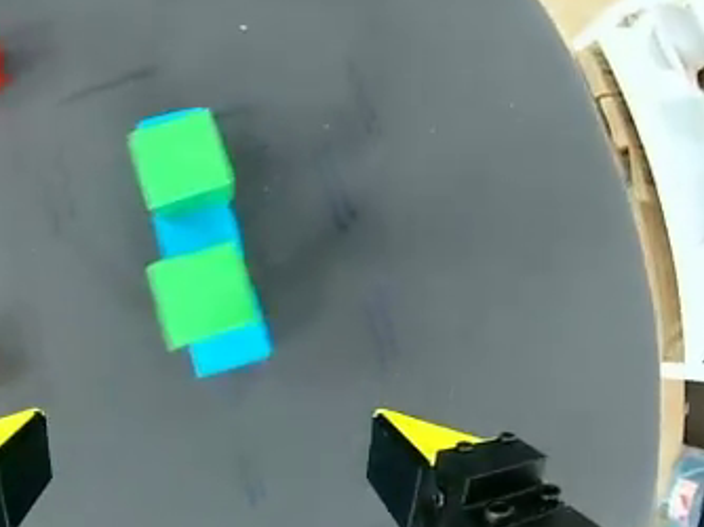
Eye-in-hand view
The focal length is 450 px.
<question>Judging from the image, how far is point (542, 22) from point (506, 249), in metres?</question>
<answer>Just about 0.179 m.</answer>
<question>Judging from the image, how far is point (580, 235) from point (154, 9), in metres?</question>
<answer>Just about 0.285 m.</answer>
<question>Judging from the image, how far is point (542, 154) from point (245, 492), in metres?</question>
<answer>Just about 0.252 m.</answer>
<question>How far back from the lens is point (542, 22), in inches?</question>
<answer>Roughly 10.8 in from the viewpoint.</answer>
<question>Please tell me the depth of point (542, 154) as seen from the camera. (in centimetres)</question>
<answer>Roughly 25.6 cm from the viewpoint.</answer>
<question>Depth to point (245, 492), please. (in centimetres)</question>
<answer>19.2 cm, roughly.</answer>
